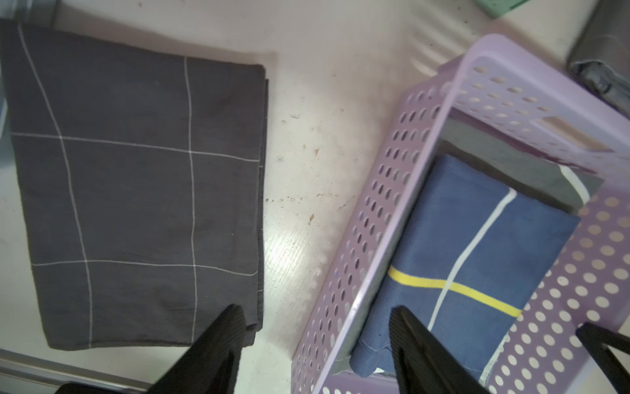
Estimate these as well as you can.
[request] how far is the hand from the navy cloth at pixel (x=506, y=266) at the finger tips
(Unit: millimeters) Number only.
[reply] 224
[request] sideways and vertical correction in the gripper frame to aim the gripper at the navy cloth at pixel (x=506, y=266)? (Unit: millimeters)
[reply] right 188 / down 69
